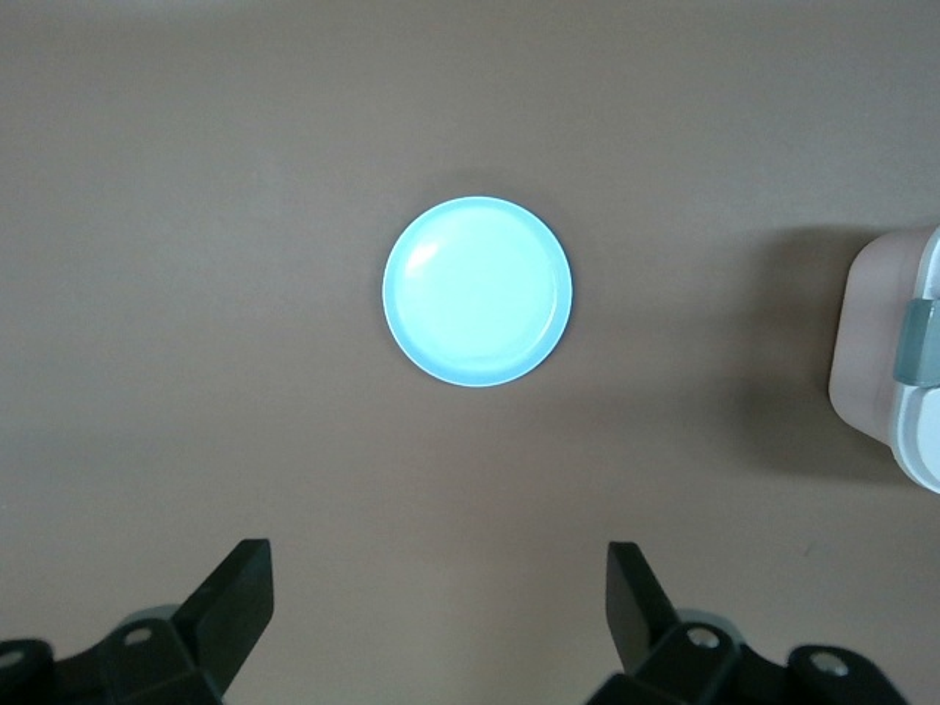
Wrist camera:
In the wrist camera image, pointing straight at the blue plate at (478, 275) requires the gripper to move up.
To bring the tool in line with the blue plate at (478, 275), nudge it right.
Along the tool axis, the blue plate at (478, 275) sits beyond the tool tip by 41.9 centimetres.
